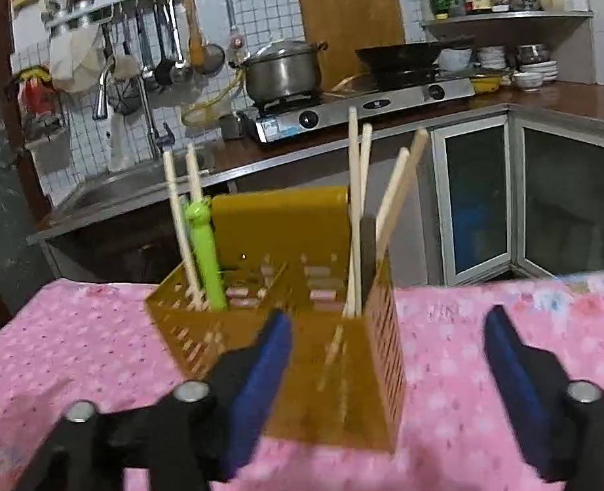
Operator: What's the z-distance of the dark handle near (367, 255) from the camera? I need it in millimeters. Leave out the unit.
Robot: 242
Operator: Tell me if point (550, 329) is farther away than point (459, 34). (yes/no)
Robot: No
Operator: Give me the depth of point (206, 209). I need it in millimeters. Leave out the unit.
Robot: 287
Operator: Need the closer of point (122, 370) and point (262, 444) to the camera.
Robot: point (262, 444)
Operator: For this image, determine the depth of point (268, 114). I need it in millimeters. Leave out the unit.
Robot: 1134
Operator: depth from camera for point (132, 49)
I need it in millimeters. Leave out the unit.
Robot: 1294
